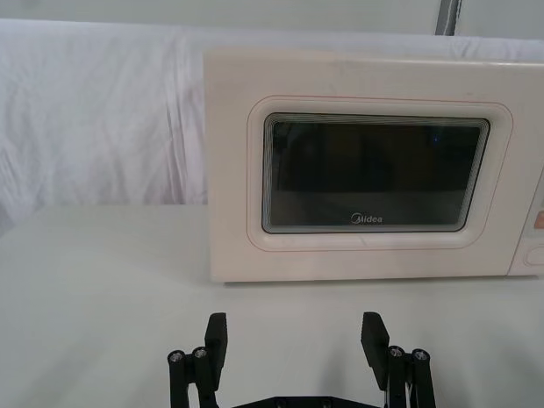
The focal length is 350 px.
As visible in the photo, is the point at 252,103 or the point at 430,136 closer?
the point at 252,103

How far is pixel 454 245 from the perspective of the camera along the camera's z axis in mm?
386

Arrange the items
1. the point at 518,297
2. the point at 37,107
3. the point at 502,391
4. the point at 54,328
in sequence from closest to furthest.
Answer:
the point at 502,391 < the point at 54,328 < the point at 518,297 < the point at 37,107

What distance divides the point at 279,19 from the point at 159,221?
0.543 meters

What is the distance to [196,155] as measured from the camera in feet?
2.193

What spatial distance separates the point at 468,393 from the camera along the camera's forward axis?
278 mm

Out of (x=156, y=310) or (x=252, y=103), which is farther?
(x=156, y=310)

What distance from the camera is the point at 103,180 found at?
66.8 centimetres

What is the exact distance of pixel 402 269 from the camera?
39.2 centimetres

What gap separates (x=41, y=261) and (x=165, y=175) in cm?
28.1

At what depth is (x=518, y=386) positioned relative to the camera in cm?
28.5

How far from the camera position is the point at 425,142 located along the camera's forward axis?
0.344 m

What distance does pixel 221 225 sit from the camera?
0.352m

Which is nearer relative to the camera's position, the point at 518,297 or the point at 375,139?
the point at 375,139

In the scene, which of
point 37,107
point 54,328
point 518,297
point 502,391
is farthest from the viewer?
point 37,107

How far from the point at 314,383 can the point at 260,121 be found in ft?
0.755

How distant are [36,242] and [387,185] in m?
0.473

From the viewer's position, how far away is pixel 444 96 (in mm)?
321

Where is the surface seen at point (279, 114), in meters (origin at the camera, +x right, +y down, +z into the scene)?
(0.007, -0.081, 0.316)

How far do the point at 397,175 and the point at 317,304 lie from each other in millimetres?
161

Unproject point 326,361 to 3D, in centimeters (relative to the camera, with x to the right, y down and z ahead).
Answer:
(4.8, 14.0, 30.5)

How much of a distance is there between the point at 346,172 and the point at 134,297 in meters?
0.265

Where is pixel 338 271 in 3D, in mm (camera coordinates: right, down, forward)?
(74, 75, 386)
